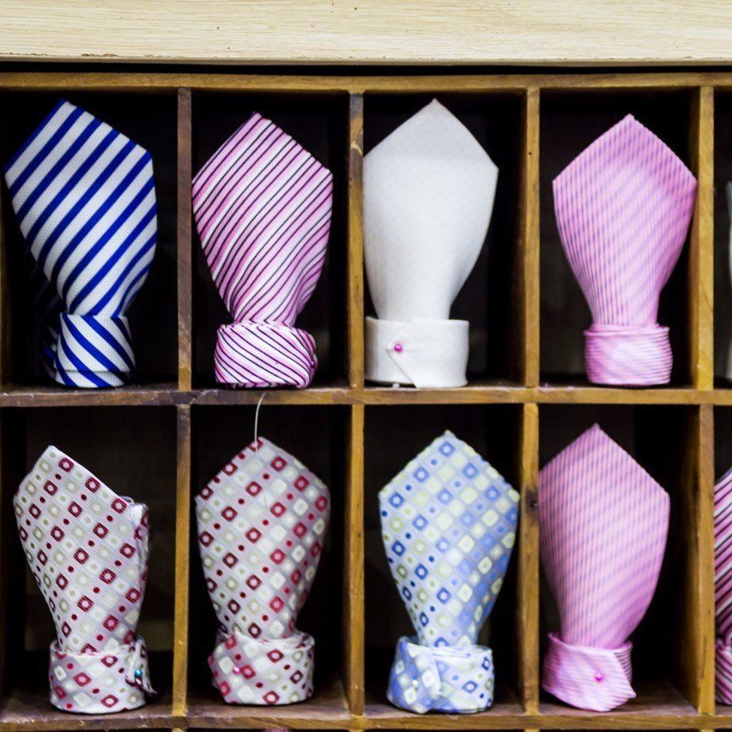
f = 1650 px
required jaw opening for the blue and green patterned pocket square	0.069 m
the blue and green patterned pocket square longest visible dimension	0.170 m
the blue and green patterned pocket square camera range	1.010 m
